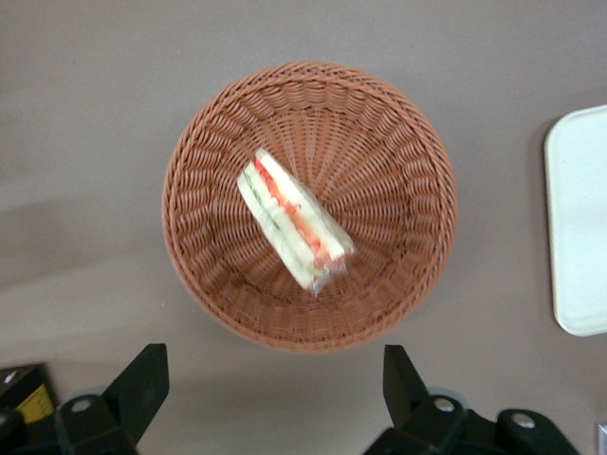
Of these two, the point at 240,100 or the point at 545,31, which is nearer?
the point at 240,100

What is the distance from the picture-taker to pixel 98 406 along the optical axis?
105 millimetres

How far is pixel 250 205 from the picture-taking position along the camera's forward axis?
1.174 feet

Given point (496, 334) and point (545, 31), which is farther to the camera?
point (496, 334)

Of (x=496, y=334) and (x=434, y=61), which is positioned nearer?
(x=434, y=61)

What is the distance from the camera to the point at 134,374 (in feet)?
0.397

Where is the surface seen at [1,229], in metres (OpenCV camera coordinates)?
(-0.352, -0.003, 0.422)

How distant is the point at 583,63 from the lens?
0.382m

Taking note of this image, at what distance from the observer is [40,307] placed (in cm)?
44.5

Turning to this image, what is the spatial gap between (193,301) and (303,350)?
0.149m

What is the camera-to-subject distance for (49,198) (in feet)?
1.357

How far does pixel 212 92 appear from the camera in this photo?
15.27 inches

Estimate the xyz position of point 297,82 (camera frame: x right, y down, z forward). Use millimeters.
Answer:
(-8, -138, 339)

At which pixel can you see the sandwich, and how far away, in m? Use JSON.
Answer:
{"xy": [292, 220], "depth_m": 0.321}

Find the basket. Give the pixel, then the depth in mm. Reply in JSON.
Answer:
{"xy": [398, 189], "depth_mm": 400}

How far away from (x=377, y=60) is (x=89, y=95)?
1.006 ft

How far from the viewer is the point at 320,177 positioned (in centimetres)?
38.9

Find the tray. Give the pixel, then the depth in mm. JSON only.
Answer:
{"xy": [580, 217], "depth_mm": 418}

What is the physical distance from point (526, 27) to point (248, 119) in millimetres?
299

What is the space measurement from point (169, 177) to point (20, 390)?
0.317 meters
